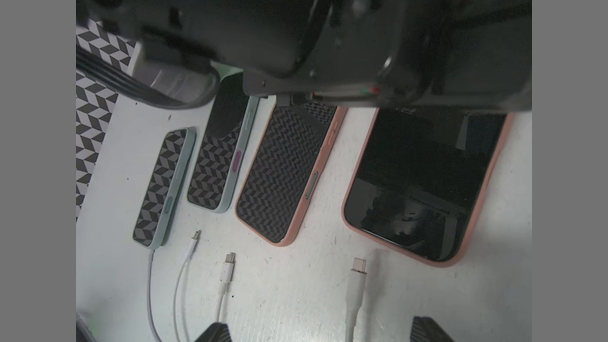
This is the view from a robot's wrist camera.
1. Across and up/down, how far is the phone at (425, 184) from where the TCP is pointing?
Right: 67 mm, up: 31 mm
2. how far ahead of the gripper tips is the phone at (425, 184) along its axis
59 mm
